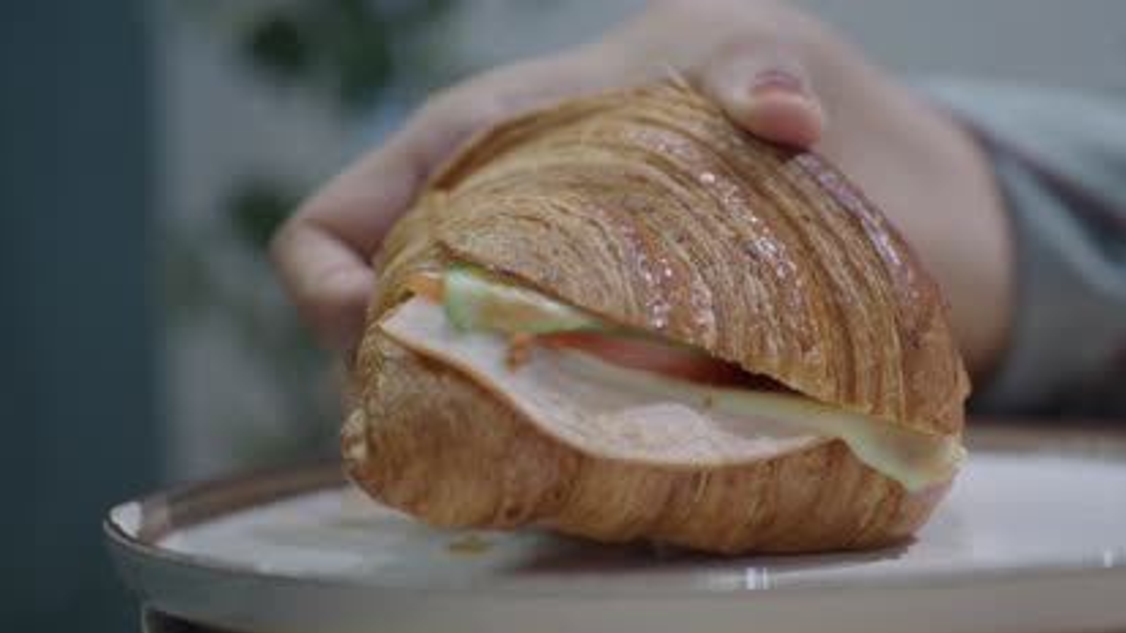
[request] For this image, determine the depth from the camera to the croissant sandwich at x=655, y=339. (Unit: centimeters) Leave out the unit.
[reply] 48
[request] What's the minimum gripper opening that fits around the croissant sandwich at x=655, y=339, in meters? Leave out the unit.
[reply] 0.12
